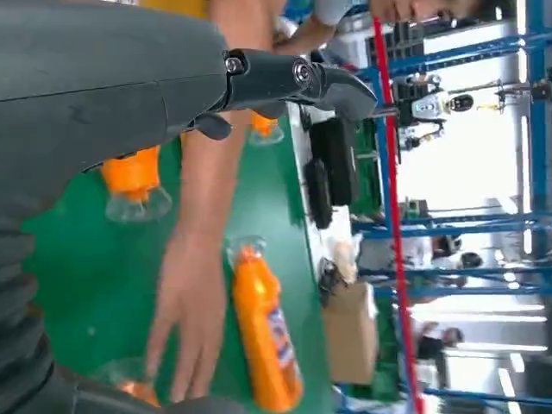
Which of the spot at x=159, y=242 or the spot at x=409, y=254 is the shorter distance from the camera? Format: JSON
Answer: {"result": "spot at x=159, y=242"}
In the actual world, the spot at x=409, y=254 is how far from the spot at x=108, y=179 (centimeters)? Format: JSON
Answer: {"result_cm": 267.8}
what is distance between the spot at x=159, y=242 and the spot at x=122, y=203
I need it in centimeters. Format: JSON
Answer: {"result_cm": 8.1}
Find the depth of the spot at x=343, y=391. I need it in centimeters. Format: JSON
Answer: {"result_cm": 287.7}
From this vantage point, how far off is the spot at x=108, y=179 (centimeters)? Format: JSON
Answer: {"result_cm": 36.5}
